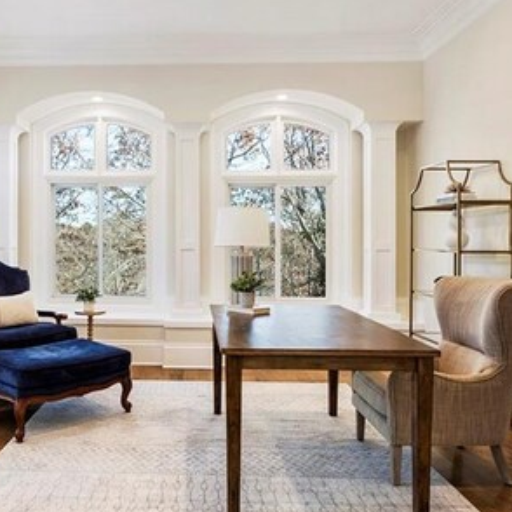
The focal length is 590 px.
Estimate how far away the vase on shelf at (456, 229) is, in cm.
421.9
